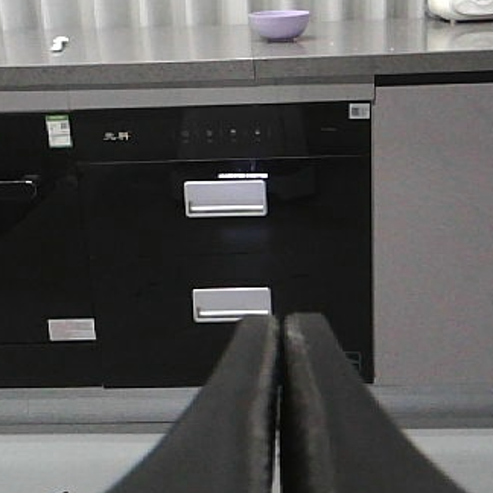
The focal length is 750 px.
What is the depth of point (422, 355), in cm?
159.6
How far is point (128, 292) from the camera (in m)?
1.578
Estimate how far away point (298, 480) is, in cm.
8.9
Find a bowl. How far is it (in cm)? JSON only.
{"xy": [279, 26], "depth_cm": 156.9}
